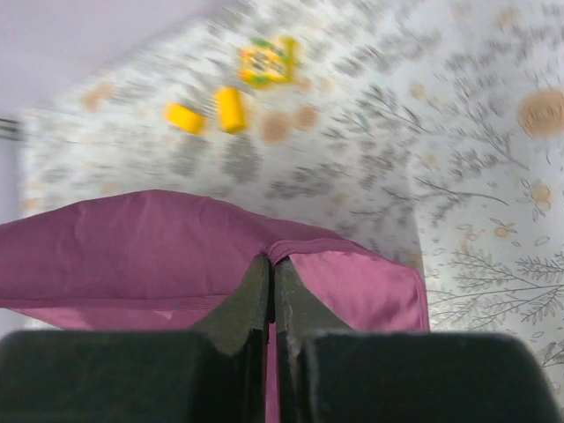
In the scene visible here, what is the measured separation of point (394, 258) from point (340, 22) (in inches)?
10.10

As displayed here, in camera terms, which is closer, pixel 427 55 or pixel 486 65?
pixel 486 65

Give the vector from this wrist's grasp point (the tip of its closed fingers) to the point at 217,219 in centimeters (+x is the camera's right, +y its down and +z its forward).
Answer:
(-3.5, -1.5, 7.8)

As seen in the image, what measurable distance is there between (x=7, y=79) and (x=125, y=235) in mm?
549

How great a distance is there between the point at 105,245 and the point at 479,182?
0.31 meters

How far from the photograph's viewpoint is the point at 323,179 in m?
0.41

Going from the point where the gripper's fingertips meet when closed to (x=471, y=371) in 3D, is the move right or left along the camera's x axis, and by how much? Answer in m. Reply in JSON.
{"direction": "right", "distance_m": 0.019}

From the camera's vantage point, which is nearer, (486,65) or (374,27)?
(486,65)

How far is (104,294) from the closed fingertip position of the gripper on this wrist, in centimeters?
18.8

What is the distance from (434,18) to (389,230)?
204 mm

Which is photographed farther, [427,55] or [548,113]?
[427,55]

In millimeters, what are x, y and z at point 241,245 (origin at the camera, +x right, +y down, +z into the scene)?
(-24, 20, 218)

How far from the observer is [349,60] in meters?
0.40

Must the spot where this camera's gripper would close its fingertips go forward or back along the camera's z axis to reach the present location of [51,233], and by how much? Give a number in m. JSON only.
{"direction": "forward", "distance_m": 0.139}

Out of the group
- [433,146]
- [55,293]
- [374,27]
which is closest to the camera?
[55,293]

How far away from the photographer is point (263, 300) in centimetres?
9.7

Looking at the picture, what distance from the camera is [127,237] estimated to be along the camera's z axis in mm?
257

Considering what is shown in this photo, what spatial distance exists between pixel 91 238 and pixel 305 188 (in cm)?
22.7

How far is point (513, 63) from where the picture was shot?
1.069 feet

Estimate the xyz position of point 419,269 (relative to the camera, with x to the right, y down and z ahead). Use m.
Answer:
(0.128, 0.054, 0.356)

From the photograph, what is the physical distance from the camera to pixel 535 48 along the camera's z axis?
31.8cm

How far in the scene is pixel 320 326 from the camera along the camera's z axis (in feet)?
0.26

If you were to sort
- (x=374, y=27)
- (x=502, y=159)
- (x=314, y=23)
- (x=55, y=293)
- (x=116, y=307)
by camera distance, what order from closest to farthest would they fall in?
(x=116, y=307)
(x=55, y=293)
(x=502, y=159)
(x=374, y=27)
(x=314, y=23)

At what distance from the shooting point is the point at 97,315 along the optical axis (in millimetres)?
282

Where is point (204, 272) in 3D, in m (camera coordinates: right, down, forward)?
(-0.049, 0.039, 0.238)

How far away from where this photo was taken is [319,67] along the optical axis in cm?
42.2

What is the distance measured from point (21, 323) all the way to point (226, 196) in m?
0.58
